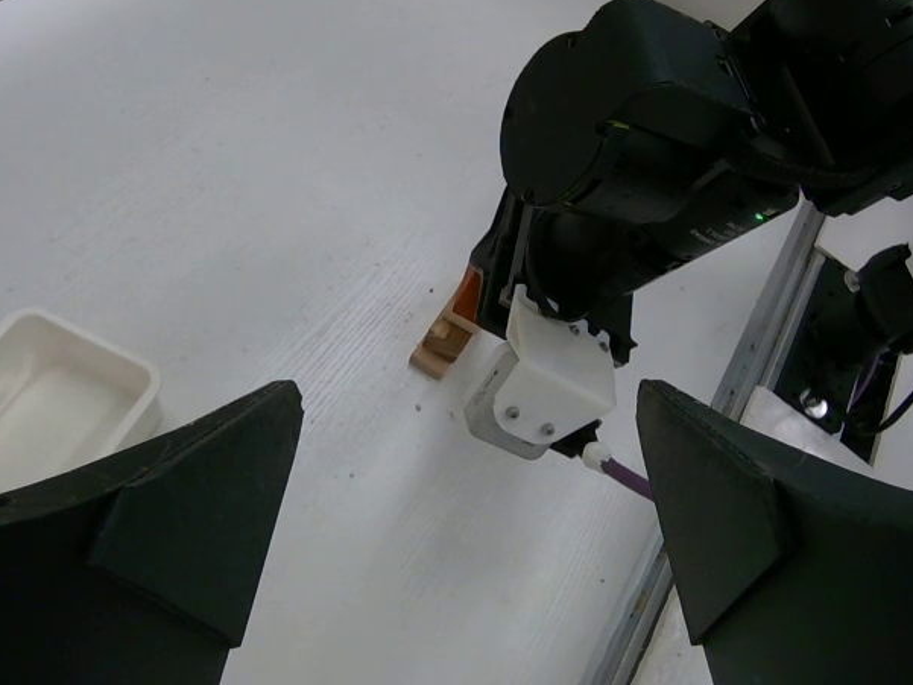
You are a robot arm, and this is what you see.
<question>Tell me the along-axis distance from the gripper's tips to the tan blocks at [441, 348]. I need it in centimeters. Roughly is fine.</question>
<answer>19cm</answer>
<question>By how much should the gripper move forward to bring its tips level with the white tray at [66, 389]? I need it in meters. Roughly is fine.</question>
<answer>0.14m</answer>
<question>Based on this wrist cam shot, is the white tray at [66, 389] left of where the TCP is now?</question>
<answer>yes</answer>
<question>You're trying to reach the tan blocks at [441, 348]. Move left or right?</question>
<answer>left</answer>
